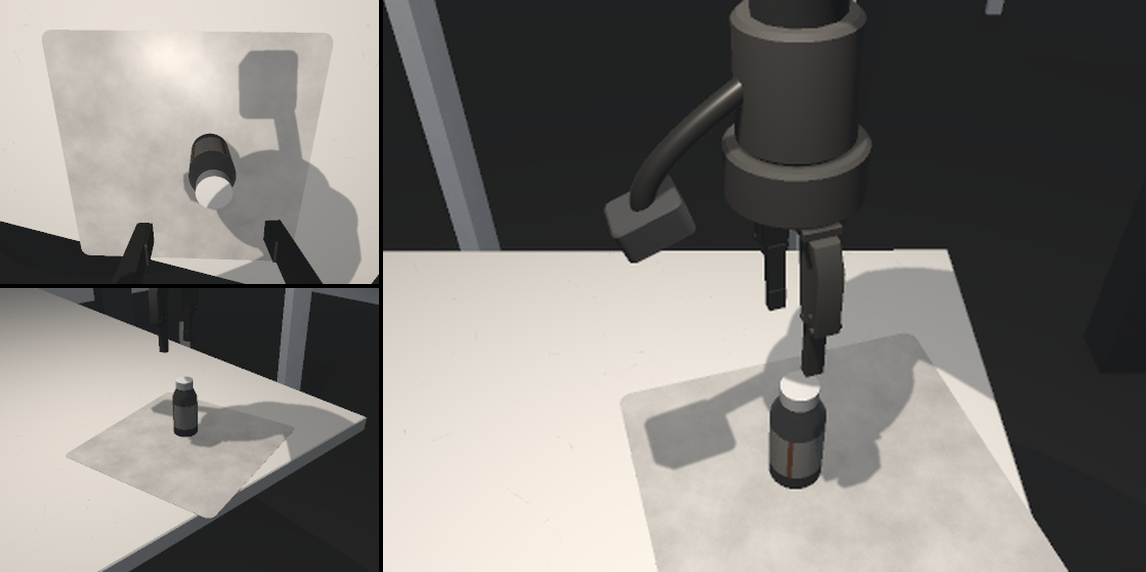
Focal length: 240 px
estimated depth of point (86, 119)	28.2 cm.
camera depth of point (359, 41)	24.5 cm.
the bottle at (211, 170) vs point (114, 252) nearer camera	The bottle at (211, 170).
